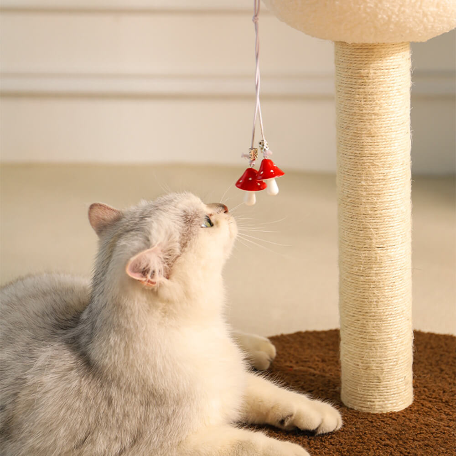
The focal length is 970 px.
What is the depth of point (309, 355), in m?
0.995
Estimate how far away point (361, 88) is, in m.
0.828
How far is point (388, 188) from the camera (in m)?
0.841
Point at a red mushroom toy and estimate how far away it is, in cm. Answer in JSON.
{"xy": [250, 185], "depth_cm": 80.4}
